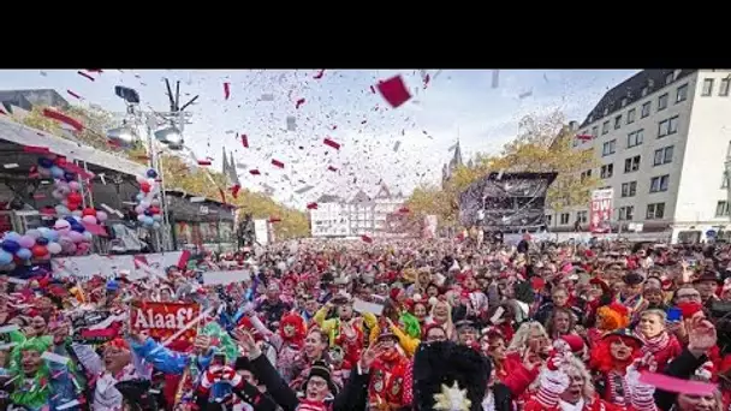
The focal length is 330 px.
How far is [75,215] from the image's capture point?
14.3ft

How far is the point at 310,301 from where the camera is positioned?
4.10 metres

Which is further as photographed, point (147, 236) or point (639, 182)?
point (639, 182)

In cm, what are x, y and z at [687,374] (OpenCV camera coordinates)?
(165, 86, 171)

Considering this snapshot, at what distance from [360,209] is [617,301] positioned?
57.3 metres

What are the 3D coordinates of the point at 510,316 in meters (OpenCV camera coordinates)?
(1.41, 1.08, 3.24)

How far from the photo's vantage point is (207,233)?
12.5 meters

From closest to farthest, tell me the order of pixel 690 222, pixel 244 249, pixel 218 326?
1. pixel 218 326
2. pixel 244 249
3. pixel 690 222

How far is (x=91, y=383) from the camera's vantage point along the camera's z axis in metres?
2.46

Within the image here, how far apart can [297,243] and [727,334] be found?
1720cm

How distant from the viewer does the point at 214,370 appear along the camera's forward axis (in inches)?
82.4

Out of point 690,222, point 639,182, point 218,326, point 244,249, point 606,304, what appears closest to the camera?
point 218,326

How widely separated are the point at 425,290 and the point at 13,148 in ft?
20.5

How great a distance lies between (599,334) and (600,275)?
2.06 metres

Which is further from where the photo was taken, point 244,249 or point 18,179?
point 244,249

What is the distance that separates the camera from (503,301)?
148 inches

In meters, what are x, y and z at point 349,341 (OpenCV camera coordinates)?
(-0.14, 1.14, 2.79)

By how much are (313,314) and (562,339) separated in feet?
8.12

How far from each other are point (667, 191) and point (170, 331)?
24.2 m

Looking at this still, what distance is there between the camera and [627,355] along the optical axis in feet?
6.60

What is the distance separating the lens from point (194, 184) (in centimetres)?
1722

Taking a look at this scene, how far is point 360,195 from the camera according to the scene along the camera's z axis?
4819 cm

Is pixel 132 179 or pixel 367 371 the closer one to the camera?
pixel 367 371
